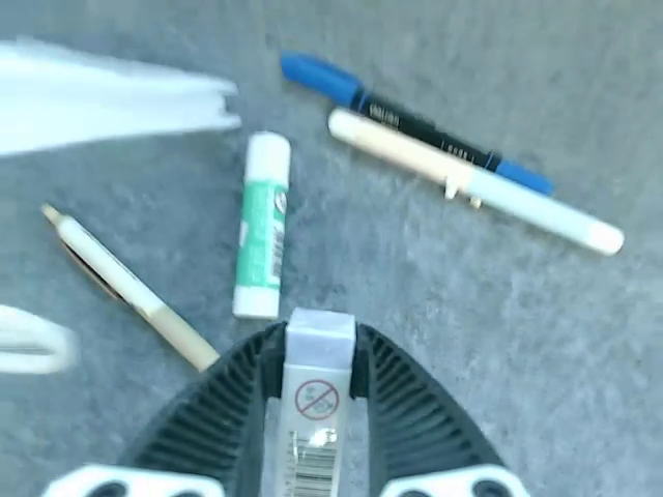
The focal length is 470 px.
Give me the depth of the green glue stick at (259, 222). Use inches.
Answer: I'd say 8.0 in.
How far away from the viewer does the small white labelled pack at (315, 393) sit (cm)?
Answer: Its depth is about 11.7 cm.
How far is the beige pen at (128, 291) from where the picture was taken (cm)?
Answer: Approximately 21.0 cm.
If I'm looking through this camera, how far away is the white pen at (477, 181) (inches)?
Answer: 8.3 in.
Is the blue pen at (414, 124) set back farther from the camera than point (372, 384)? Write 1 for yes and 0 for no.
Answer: 1
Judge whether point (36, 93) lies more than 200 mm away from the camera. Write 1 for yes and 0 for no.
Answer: 1
